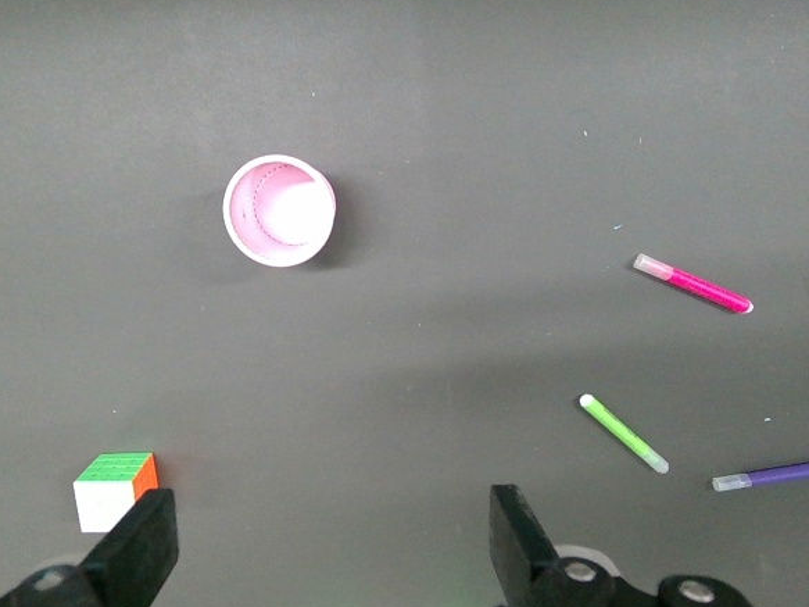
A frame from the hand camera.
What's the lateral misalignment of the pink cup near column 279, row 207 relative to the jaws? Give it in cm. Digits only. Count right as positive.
-7.9
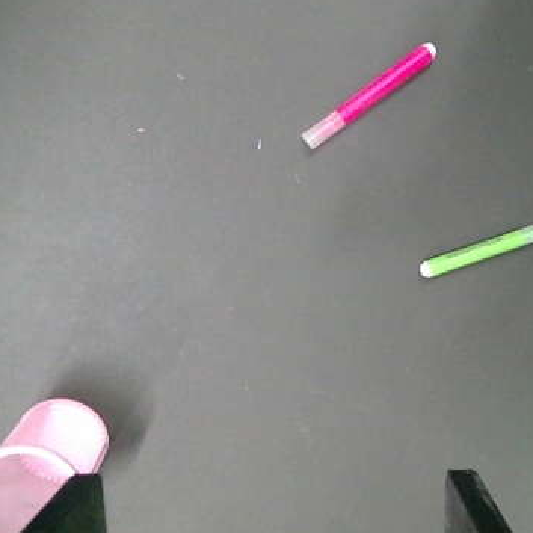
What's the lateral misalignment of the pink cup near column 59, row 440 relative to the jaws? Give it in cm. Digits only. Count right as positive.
-20.1
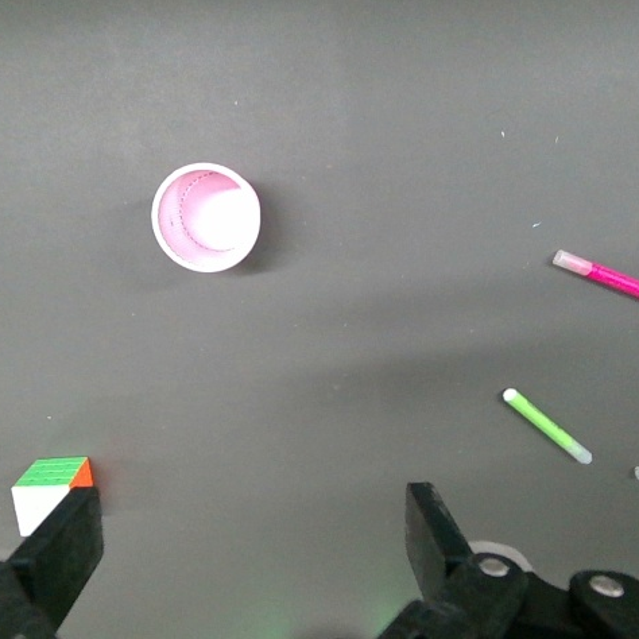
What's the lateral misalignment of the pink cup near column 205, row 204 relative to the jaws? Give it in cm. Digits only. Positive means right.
-7.4
